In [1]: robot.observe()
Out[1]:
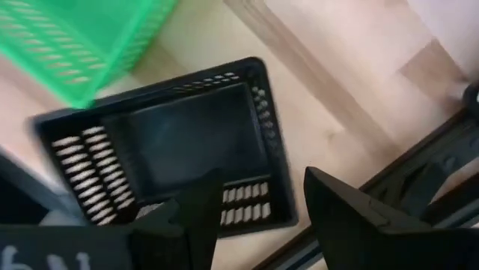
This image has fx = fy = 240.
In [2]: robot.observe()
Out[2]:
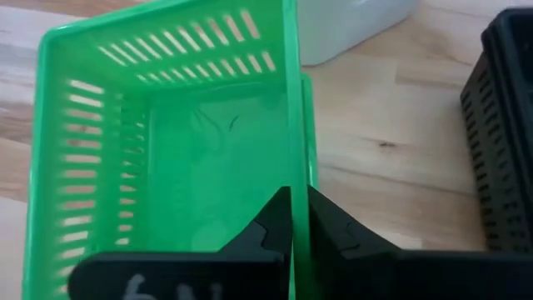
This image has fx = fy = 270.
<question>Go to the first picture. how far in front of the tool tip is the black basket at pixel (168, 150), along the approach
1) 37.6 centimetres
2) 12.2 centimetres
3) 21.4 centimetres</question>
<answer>2)</answer>
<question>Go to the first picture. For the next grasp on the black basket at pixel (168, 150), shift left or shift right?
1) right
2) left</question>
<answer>2)</answer>
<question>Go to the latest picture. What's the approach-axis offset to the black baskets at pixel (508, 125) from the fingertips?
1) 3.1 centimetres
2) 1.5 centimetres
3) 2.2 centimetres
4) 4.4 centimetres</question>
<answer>4)</answer>
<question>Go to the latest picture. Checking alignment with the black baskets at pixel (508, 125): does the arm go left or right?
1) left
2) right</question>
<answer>2)</answer>
